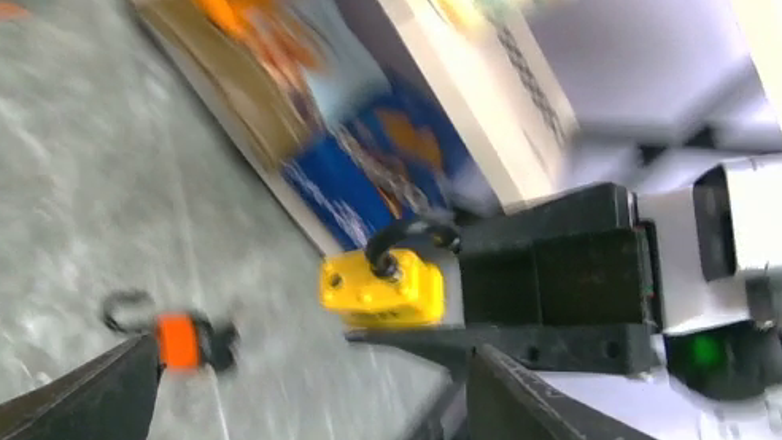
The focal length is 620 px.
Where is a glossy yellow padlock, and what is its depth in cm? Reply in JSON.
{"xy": [404, 301], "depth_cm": 25.4}
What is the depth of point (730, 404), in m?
0.332
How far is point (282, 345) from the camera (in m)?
0.596
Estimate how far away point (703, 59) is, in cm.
67.8
